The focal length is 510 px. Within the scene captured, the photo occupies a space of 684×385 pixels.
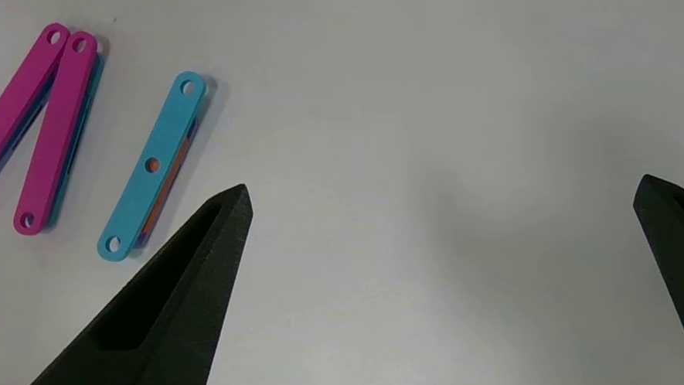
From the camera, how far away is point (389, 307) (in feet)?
0.867

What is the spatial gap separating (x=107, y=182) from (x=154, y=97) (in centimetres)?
5.9

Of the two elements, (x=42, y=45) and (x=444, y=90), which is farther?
(x=42, y=45)

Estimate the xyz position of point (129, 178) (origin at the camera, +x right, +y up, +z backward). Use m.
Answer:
(-0.121, 0.007, -0.309)

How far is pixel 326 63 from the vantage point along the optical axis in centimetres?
30.5

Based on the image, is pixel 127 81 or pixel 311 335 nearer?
pixel 311 335

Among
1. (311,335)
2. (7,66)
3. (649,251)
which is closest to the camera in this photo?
(649,251)

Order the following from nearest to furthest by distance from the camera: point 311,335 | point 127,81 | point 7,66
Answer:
1. point 311,335
2. point 127,81
3. point 7,66

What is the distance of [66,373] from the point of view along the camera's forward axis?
0.257 ft

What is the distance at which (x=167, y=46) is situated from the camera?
0.336 meters

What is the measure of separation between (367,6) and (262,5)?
0.067m

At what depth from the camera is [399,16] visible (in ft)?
0.979

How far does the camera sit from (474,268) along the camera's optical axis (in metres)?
0.257

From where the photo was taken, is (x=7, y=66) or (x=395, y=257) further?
(x=7, y=66)

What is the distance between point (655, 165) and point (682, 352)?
9.4 centimetres

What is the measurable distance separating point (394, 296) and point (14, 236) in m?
0.242

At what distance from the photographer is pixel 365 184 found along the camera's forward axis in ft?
0.927

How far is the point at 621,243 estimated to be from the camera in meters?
0.240

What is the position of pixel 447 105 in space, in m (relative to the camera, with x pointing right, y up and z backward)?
(0.060, 0.049, -0.280)

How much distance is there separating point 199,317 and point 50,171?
0.273m

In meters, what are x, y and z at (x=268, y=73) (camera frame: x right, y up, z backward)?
(-0.043, 0.071, -0.313)

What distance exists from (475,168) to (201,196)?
0.160 metres

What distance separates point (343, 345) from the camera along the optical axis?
26.7 cm
